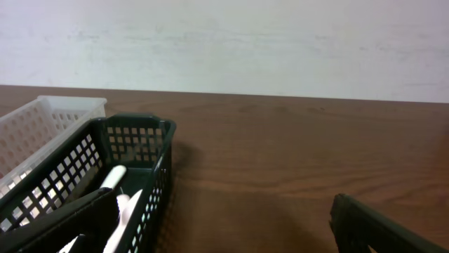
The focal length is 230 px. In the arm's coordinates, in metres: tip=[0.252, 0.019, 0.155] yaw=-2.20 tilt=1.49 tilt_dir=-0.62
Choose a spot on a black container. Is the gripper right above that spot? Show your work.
Black container: at (125, 140)
Spot straight below the gripper: below the picture
Error right in the picture: about -0.152 m
Error up in the picture: about 0.218 m
Picture right, in the arm's axes = (cos(yaw), sin(yaw)) = (cos(-2.20), sin(-2.20)) = (-0.589, -0.808)
Picture up, in the arm's axes = (-sin(yaw), cos(yaw)) = (0.808, -0.589)
Move = error right * picture right + error up * picture up = -0.152 * (-0.589, -0.808) + 0.218 * (0.808, -0.589) = (0.266, -0.006) m
Goal = tip + move = (0.252, 0.019) + (0.266, -0.006) = (0.518, 0.013) m
Distance to move = sqrt(0.266^2 + (-0.006)^2) = 0.266 m
Lined up (within 0.02 m)? 0.266 >= 0.02, so no
